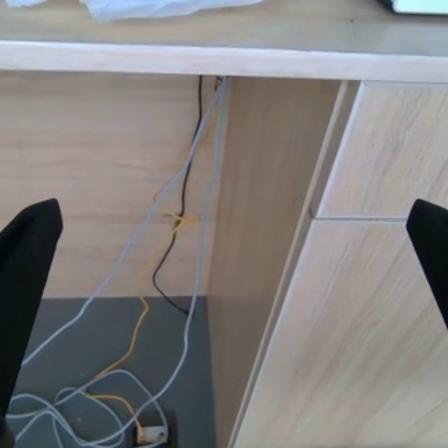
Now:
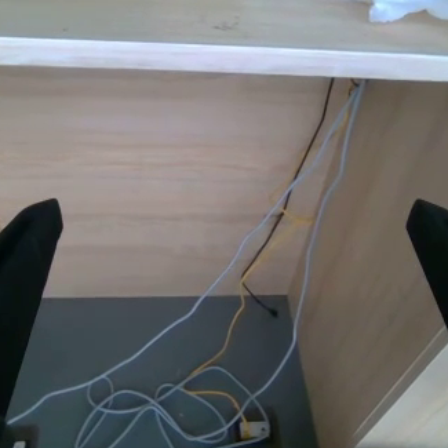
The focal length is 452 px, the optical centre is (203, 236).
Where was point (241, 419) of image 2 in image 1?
[136, 424]
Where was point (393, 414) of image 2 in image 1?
[252, 423]
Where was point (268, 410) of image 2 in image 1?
[168, 414]
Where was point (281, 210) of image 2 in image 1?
[179, 209]
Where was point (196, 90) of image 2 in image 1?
[63, 86]
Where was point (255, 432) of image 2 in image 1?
[152, 437]
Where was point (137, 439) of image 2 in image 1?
[30, 444]
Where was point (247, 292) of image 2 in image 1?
[158, 293]
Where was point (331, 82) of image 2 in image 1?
[199, 77]
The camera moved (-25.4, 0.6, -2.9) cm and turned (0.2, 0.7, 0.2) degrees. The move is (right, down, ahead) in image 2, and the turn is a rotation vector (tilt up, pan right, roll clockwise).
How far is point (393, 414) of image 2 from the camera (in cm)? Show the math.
Same point in image 1: (252, 423)
Lens distortion: small
With the camera's turn undone = (252, 423) rotated by (-0.2, -0.7, -0.2) degrees = (247, 424)
Disparity in x = 247 - 393 = -146 px
Pixels from centre = 247 - 203 = 44 px
Depth = (focal length × move right - pixels from centre × move ahead) / disparity = (452 × (-25.4) - 44 × (-2.9)) / (-146) = (-11480.8 - (-127.6)) / (-146) = -11353.2 / (-146) = 77.8 cm
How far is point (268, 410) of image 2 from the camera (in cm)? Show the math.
Same point in image 1: (168, 414)
Lens distortion: small
With the camera's turn undone = (168, 414) rotated by (-0.2, -0.7, -0.2) degrees = (163, 416)
Disparity in x = 163 - 268 = -105 px
Pixels from centre = 163 - 203 = -40 px
Depth = (focal length × move right - pixels from centre × move ahead) / disparity = (452 × (-25.4) - (-40) × (-2.9)) / (-105) = (-11480.8 - 116) / (-105) = -11596.8 / (-105) = 110.4 cm
